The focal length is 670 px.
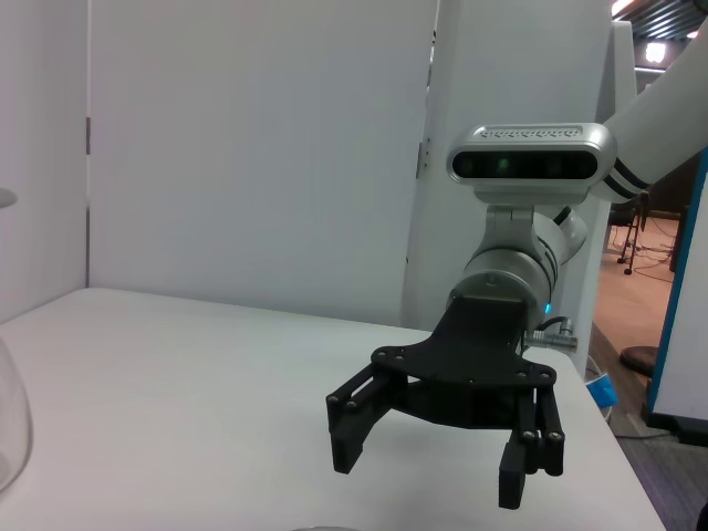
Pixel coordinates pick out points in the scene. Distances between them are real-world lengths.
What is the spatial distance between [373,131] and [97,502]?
511 millimetres

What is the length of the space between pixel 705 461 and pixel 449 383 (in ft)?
5.741

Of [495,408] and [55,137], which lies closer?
[495,408]

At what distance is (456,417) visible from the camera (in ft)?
1.035

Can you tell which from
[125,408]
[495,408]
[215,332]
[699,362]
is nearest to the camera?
[495,408]

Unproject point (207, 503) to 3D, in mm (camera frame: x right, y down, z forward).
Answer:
(-86, 144, 417)

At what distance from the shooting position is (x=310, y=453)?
1.605 ft

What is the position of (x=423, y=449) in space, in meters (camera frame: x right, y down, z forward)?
(0.058, 0.136, 0.512)

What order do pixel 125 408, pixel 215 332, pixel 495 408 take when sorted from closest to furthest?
pixel 495 408 < pixel 125 408 < pixel 215 332

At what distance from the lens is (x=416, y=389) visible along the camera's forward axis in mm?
325

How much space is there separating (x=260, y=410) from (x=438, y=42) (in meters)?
0.459

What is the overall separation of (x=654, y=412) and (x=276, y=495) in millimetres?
1671

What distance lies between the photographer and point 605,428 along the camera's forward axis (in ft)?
1.906

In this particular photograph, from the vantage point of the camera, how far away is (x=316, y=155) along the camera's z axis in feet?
2.588

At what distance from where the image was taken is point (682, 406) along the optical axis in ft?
6.001

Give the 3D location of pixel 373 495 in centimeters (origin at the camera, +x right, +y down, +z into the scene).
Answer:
(1.7, 14.8, 44.3)

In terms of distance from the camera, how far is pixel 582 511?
0.449 m

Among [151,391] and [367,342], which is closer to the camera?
[151,391]

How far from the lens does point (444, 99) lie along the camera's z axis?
77.4cm

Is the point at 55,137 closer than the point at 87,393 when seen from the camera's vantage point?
No

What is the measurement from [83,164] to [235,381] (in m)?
0.368

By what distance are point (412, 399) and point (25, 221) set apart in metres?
0.542

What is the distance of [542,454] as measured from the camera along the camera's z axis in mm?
281
